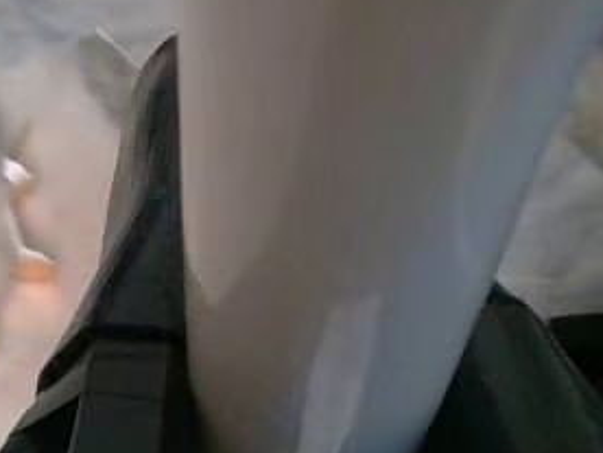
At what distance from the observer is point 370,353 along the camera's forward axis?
0.062 m

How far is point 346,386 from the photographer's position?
64 mm

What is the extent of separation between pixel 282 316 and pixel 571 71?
1.10 inches

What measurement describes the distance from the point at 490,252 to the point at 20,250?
2.772ft

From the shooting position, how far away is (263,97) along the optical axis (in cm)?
6.4

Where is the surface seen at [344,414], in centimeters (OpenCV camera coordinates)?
(0.3, 1.4, 6.6)

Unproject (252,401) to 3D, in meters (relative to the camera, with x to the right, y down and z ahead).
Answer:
(-0.004, 0.013, 0.067)

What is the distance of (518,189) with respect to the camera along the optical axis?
0.224 feet

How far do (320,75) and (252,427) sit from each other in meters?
0.028

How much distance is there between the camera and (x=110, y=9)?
1071 millimetres

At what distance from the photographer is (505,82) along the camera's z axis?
0.062 metres

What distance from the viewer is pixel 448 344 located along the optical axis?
6.5 centimetres

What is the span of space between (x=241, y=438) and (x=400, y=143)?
0.027 meters

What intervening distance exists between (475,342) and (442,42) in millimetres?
24

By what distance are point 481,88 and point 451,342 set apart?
0.018 m

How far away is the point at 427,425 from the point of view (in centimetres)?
7.1

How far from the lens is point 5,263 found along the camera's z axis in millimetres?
848

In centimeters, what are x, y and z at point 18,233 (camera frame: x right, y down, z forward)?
(-28.2, 0.7, 86.9)
